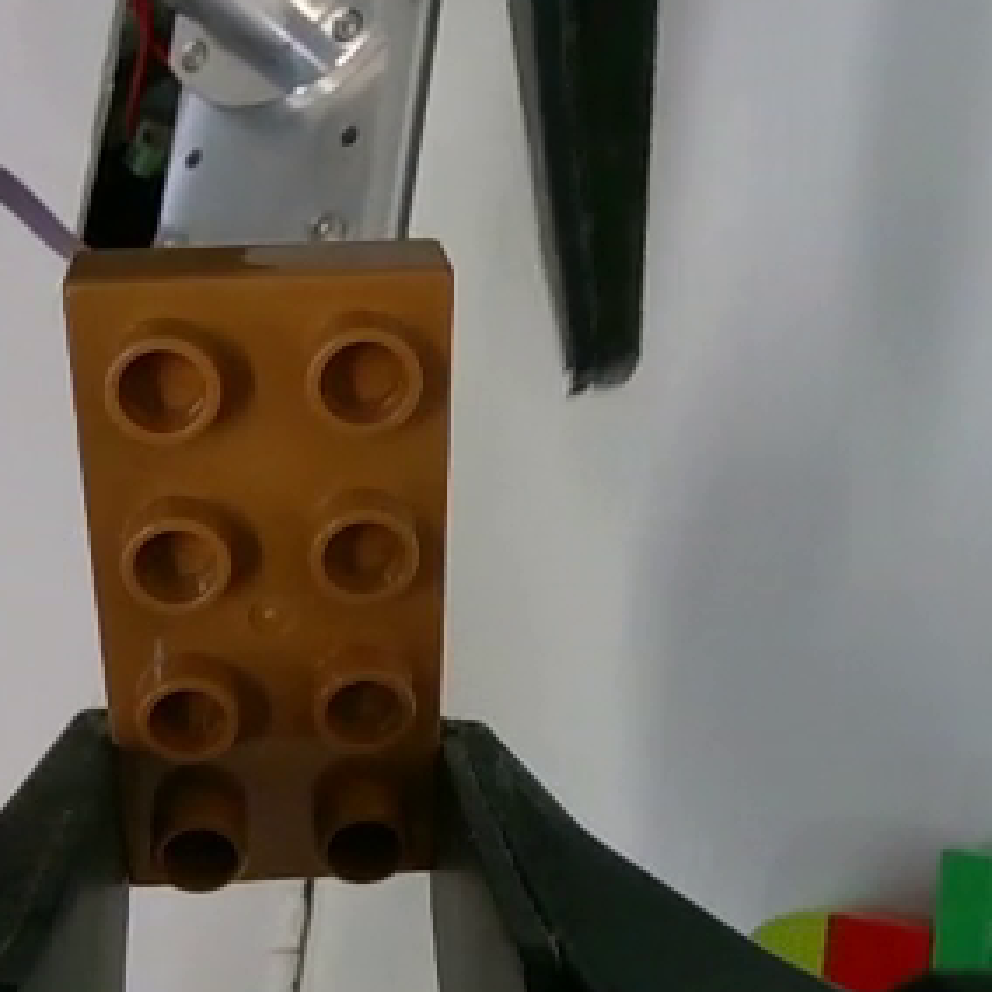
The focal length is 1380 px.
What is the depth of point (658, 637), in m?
0.330
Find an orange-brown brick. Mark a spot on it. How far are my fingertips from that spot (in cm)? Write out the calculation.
Where the fingertips would meet: at (286, 751), depth: about 14.9 cm
Orange-brown brick: at (256, 518), depth: about 11.9 cm
Forward = object depth - fingertip depth = 11.9 - 14.9 = -3.0 cm
Right of the fingertips: about -0.2 cm
Down from the fingertips: about -2.4 cm
Total distance = sqrt(forward^2 + right^2 + down^2) = sqrt((-3.0)^2 + (-0.2)^2 + (-2.4)^2) = 3.8 cm
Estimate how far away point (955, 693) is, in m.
0.290
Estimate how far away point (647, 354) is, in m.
0.344
